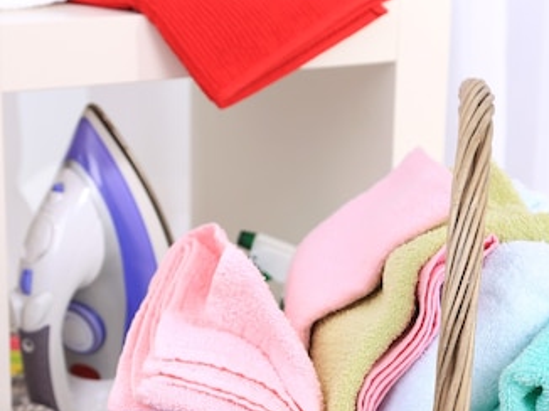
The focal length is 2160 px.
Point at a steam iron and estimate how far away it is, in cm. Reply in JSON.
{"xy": [83, 293], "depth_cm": 189.6}
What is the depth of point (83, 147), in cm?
182.6
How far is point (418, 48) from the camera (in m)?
1.854
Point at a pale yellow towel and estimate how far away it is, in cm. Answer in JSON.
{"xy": [364, 344], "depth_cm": 143.6}
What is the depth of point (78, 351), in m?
1.914
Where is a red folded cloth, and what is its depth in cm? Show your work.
Position in the image: (248, 24)
Edge pixels: (73, 0), (383, 10)
Apparent span = √((383 − 73)² + (10 − 0)²) = 310 px
True span ≈ 24.9 cm
Depth = focal length × true span / apparent span = 2160 × 24.9 / 310 = 173.5 cm
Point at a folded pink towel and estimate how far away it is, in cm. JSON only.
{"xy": [221, 356], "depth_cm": 143.2}
